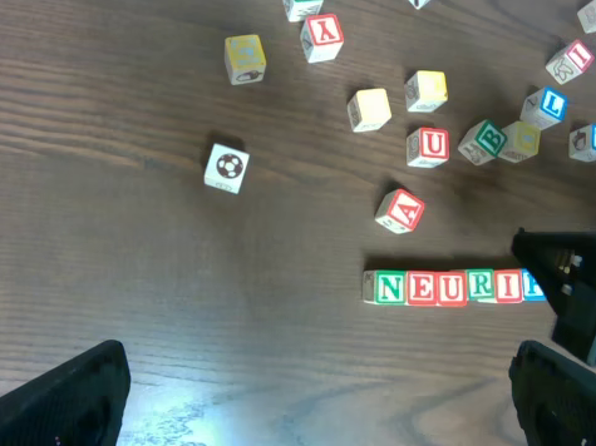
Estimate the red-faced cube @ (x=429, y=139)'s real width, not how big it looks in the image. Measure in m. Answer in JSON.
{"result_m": 0.039}
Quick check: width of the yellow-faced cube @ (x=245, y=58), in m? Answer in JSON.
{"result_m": 0.034}
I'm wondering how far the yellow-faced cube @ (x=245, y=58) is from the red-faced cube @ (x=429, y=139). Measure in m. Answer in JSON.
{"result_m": 0.185}
